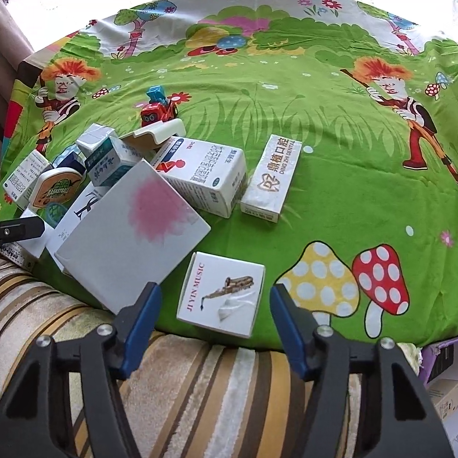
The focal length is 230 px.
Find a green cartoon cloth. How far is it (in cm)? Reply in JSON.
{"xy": [388, 236], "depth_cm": 14.5}
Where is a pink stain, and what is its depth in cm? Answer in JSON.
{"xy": [158, 213], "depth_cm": 13.7}
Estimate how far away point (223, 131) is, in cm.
22.0
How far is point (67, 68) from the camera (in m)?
0.292
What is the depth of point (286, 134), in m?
0.204
